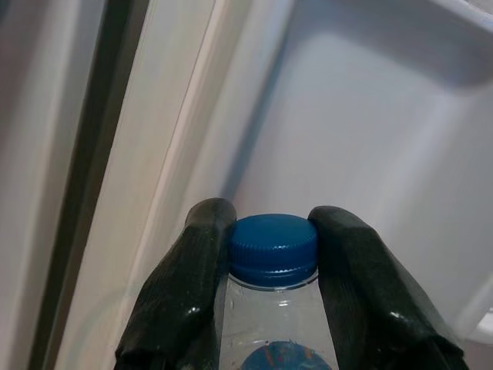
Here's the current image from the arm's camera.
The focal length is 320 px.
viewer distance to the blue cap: 8 centimeters
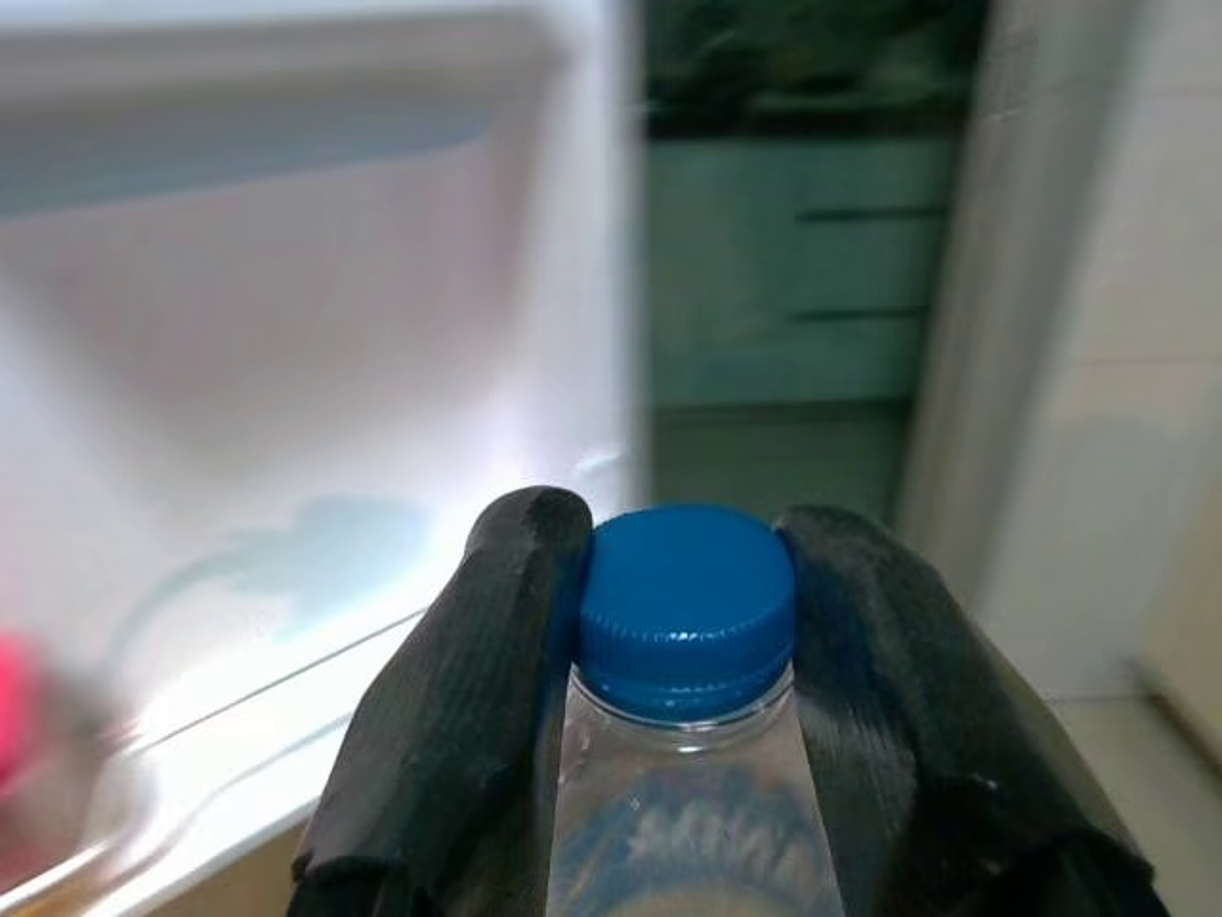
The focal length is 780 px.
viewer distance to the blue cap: 9 centimeters
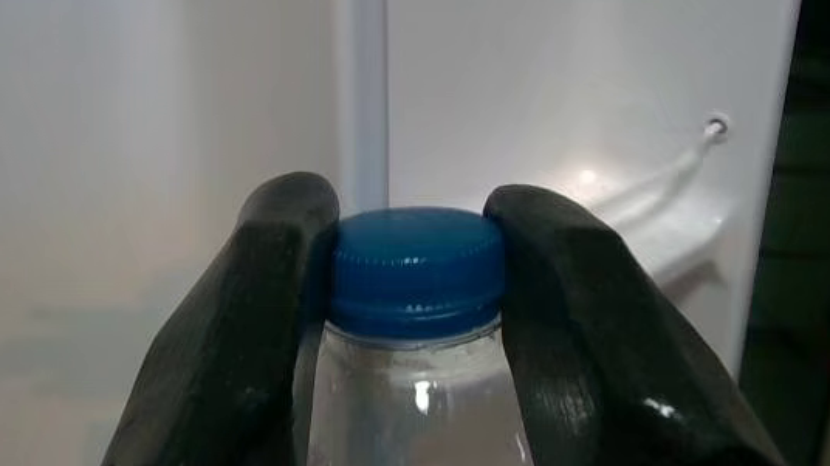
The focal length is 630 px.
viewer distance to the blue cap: 8 centimeters
